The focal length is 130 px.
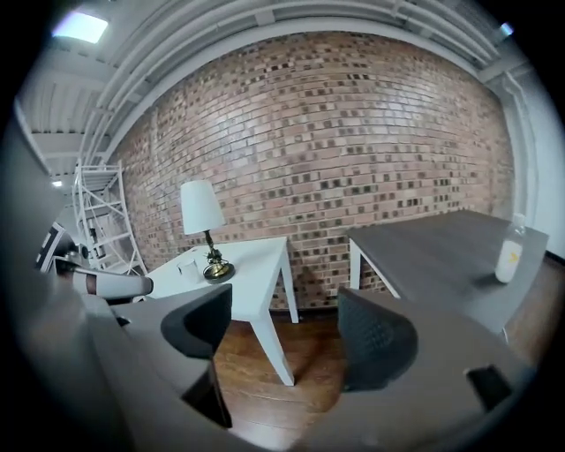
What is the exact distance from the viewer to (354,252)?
777 mm

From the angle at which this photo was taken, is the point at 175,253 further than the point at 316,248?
Yes

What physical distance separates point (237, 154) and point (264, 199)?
0.36 meters

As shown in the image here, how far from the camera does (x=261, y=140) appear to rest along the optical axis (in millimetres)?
753

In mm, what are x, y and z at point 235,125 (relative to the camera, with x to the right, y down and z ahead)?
(-328, -662, 749)

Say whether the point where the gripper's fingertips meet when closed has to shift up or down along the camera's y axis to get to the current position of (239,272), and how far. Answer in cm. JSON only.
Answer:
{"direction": "down", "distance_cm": 15.0}

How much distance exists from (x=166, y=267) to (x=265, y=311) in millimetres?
733

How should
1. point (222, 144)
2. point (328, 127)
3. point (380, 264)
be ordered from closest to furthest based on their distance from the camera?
point (380, 264), point (328, 127), point (222, 144)

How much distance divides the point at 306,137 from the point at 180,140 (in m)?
1.01

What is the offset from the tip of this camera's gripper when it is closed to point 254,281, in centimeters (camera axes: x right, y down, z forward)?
(-9.8, 15.2, 34.1)

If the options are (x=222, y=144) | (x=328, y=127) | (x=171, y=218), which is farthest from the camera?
(x=171, y=218)

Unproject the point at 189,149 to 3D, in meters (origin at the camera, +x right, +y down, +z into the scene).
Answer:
(-0.740, -0.582, 0.832)

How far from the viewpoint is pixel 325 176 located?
753 mm

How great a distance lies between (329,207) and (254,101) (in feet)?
2.86

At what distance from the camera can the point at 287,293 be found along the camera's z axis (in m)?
0.91

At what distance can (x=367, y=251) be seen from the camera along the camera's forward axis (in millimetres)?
503

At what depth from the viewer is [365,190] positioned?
0.73 meters

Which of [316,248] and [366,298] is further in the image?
[316,248]

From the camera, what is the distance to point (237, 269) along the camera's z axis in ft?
1.79

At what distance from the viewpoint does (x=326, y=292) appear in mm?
941

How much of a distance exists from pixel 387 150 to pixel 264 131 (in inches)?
31.15

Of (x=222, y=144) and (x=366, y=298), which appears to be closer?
(x=366, y=298)

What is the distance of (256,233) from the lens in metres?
0.91

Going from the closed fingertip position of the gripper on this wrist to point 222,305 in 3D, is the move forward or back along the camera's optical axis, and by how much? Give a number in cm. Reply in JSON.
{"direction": "back", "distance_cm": 3.7}

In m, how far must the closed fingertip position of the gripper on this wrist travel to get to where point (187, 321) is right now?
0.07

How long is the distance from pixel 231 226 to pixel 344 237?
78.6 cm

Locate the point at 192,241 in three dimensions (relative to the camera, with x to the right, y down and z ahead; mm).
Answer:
(-803, 154, 1023)
